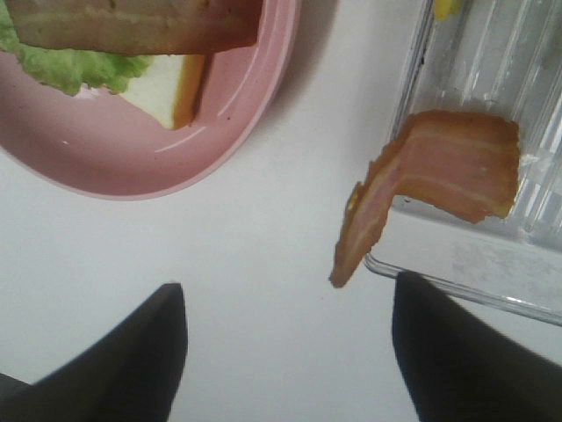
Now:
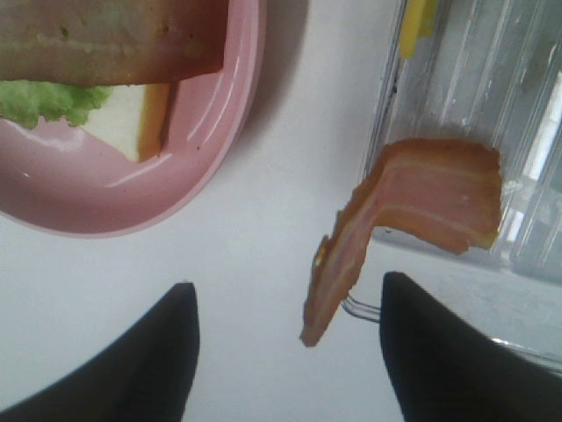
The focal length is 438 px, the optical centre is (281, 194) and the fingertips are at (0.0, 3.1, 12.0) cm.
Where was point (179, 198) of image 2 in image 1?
[207, 165]
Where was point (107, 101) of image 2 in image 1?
[147, 70]
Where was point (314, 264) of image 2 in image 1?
[347, 208]
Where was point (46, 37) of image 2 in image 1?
[95, 8]
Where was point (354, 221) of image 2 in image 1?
[382, 176]
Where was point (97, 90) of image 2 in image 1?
[138, 59]
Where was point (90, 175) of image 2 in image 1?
[125, 141]
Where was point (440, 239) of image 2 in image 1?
[458, 208]
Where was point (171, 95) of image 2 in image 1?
[206, 68]
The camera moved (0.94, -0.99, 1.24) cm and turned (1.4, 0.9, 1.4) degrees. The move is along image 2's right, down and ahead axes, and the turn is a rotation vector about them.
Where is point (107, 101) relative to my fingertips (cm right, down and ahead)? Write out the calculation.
Match in image 1: (147, 70)
Lens distortion: small
Without the rotation = (147, 70) rotated by (-1.4, -0.9, -1.4) degrees = (137, 84)
Shift in x = 137 - 107 = 30 px
Pixels from centre = 137 - 281 = -144 px
Depth = (focal length * move right - pixels from centre * move ahead) / shift = (438 * 0.94 - (-144) * 1.24) / 30 = (411.72 - (-178.56)) / 30 = 590.28 / 30 = 19.7 cm
Right of the camera: about -7.7 cm
Down from the camera: about -4.1 cm
Offset = (right, down, depth) - fingertips = (-7.7, -4.1, 19.7) - (0.0, 3.1, 12.0) = (-7.7, -7.2, 7.7) cm
Between the fingers? no
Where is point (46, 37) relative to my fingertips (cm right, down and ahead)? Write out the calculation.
Match in image 1: (95, 8)
Lens distortion: small
Without the rotation = (95, 8) rotated by (-1.4, -0.9, -1.4) degrees = (84, 24)
Shift in x = 84 - 46 = 38 px
Pixels from centre = 84 - 281 = -197 px
Depth = (focal length * move right - pixels from centre * move ahead) / shift = (438 * 0.94 - (-197) * 1.24) / 38 = (411.72 - (-244.28)) / 38 = 656 / 38 = 17.3 cm
Right of the camera: about -9.1 cm
Down from the camera: about -6.1 cm
Offset = (right, down, depth) - fingertips = (-9.1, -6.1, 17.3) - (0.0, 3.1, 12.0) = (-9.1, -9.2, 5.3) cm
Between the fingers? no
